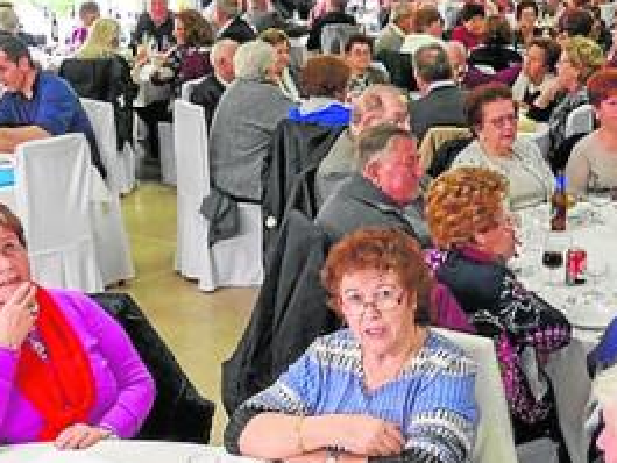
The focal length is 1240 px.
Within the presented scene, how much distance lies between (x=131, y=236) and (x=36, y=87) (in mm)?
1408

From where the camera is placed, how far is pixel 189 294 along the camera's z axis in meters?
5.87

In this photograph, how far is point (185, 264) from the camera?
611cm

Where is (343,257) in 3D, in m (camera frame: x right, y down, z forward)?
(0.07, 0.05, 2.55)

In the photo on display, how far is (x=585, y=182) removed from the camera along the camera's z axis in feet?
15.7

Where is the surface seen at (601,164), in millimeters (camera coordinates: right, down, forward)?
(1136, -262, 4771)

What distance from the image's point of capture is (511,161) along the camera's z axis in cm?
466

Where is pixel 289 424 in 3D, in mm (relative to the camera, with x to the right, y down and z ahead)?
(-36, 376, 2410)

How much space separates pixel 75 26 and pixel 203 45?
269 cm

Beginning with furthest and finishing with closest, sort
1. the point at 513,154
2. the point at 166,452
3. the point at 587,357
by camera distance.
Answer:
the point at 513,154, the point at 587,357, the point at 166,452

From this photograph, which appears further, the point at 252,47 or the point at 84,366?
the point at 252,47

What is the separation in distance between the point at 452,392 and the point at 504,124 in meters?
2.35

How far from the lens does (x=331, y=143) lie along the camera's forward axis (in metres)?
5.07

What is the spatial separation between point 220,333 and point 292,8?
22.7 ft

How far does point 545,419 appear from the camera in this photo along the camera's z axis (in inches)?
126

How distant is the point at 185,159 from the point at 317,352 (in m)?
3.53

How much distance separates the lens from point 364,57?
7259 mm

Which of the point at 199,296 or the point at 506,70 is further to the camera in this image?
the point at 506,70

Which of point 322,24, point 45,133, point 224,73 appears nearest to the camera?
point 45,133

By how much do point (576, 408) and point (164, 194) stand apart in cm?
500

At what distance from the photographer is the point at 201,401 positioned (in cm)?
292

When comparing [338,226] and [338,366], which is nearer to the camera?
[338,366]

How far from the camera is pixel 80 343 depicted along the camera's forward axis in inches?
106
